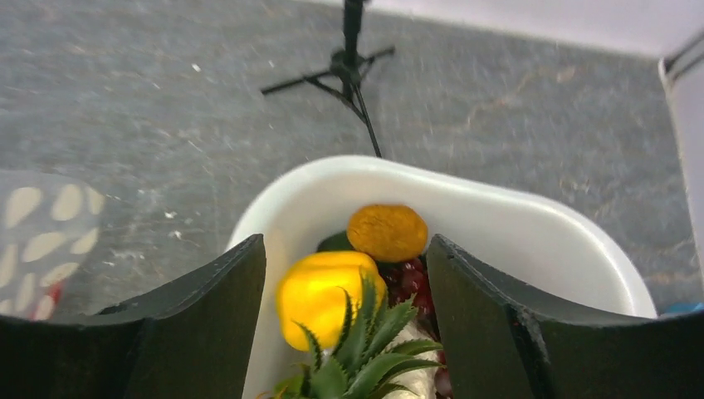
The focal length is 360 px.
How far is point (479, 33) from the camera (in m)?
0.512
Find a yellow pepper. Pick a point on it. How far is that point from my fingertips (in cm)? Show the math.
Where the fingertips would meet: pixel (346, 241), depth ≈ 15.0 cm
Yellow pepper: pixel (326, 272), depth ≈ 28.3 cm
Ahead = object depth - fingertip depth = 28.3 - 15.0 = 13.3 cm
Right of the fingertips ≈ -1.7 cm
Down from the fingertips ≈ 3.9 cm
Distance = √(ahead² + right² + down²) = √(13.3² + (-1.7)² + 3.9²) = 14.0 cm
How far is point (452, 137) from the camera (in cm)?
44.8
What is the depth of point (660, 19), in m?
0.476
